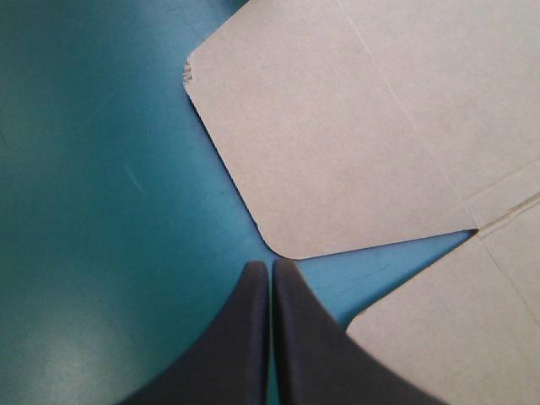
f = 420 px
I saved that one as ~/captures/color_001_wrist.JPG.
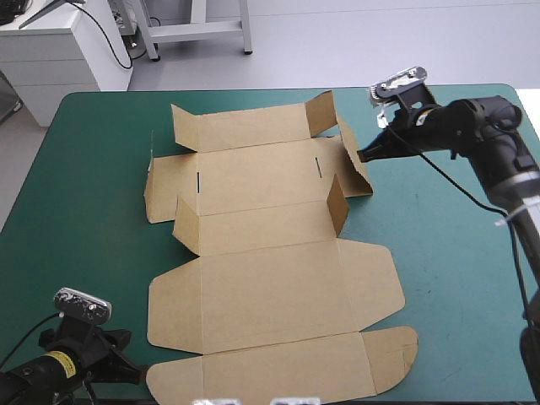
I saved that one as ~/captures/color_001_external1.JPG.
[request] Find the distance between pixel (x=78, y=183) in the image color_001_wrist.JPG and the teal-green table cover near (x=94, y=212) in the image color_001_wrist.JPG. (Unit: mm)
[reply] Approx. 18 millimetres
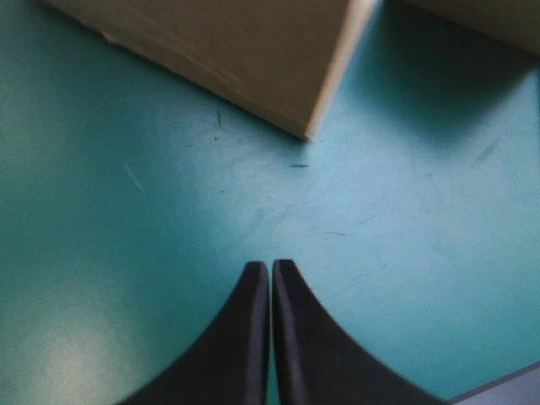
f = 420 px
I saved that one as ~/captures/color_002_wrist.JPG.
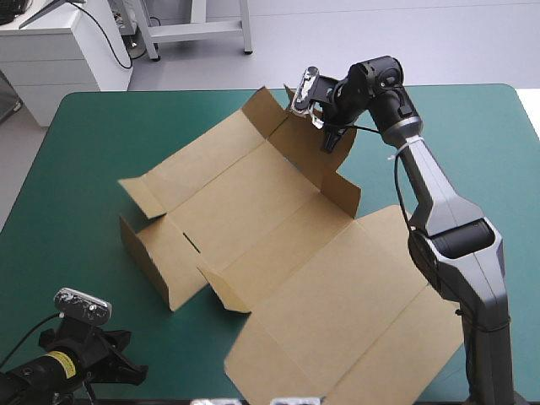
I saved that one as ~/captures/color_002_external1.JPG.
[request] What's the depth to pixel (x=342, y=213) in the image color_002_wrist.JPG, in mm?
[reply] Approx. 216 millimetres
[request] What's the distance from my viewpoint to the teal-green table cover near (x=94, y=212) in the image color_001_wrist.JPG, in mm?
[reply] Approx. 213 millimetres
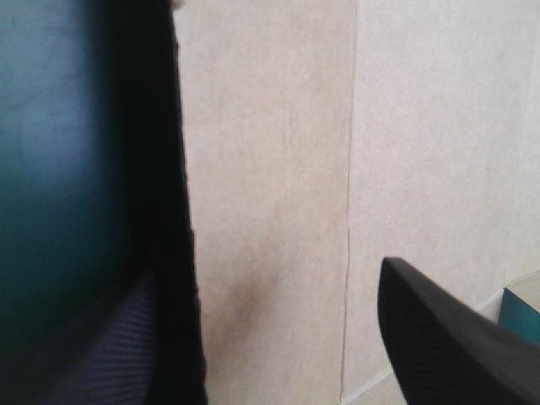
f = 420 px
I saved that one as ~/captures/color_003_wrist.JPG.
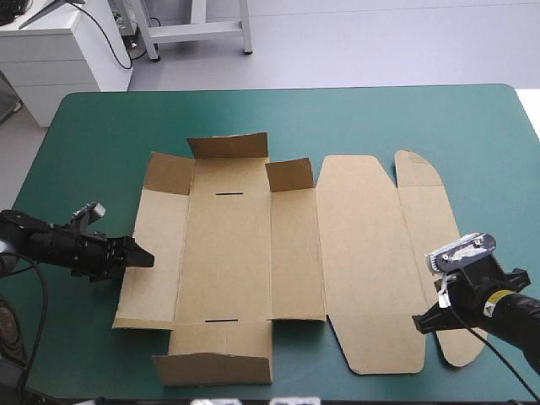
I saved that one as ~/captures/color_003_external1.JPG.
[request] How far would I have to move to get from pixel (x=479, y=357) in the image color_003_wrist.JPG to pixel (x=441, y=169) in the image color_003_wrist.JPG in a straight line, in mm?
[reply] Approx. 186 millimetres
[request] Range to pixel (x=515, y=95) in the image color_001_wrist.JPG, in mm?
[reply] Approx. 234 millimetres
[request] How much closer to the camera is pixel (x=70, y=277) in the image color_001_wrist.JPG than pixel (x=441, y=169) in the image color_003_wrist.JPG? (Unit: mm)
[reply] 36 millimetres
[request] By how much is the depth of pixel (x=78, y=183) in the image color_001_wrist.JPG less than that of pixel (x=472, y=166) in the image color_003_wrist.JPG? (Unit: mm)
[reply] 47 millimetres
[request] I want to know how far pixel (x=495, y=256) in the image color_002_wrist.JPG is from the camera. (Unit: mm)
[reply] Approx. 212 millimetres
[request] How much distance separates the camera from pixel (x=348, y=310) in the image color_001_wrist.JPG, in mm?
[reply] Approx. 205 millimetres
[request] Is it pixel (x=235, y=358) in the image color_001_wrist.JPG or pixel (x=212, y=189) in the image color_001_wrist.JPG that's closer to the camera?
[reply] Pixel (x=235, y=358) in the image color_001_wrist.JPG
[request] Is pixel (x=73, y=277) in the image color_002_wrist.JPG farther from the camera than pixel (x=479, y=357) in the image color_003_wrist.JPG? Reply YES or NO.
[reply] YES
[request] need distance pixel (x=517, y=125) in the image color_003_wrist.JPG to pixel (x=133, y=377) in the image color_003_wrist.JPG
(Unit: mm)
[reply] Approx. 295 millimetres
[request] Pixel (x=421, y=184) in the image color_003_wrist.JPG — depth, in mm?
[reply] Approx. 231 millimetres
